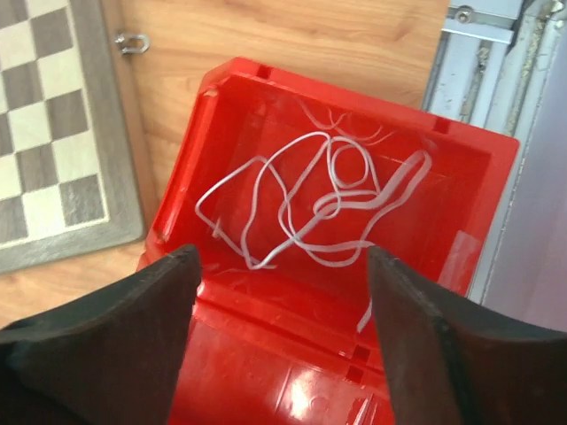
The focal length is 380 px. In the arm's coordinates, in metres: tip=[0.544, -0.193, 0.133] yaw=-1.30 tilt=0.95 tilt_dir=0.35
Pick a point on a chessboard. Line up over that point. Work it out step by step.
Chessboard: at (32, 185)
Going straight down, the gripper lands at: (307, 249)
Gap right in the picture ≈ -0.194 m
Gap up in the picture ≈ 0.045 m
Picture right, in the arm's axes = (cos(yaw), sin(yaw)) = (cos(-1.30), sin(-1.30)) = (0.267, -0.964)
Picture up, in the arm's axes = (-sin(yaw), cos(yaw)) = (0.964, 0.267)
Move = gap right * picture right + gap up * picture up = -0.194 * (0.267, -0.964) + 0.045 * (0.964, 0.267) = (-0.008, 0.199) m
Target = tip + move = (0.544, -0.193) + (-0.008, 0.199) = (0.536, 0.006) m
Distance to move = sqrt((-0.008)^2 + 0.199^2) = 0.199 m
Lined up before the move (within 0.02 m)? 0.199 >= 0.02, so no
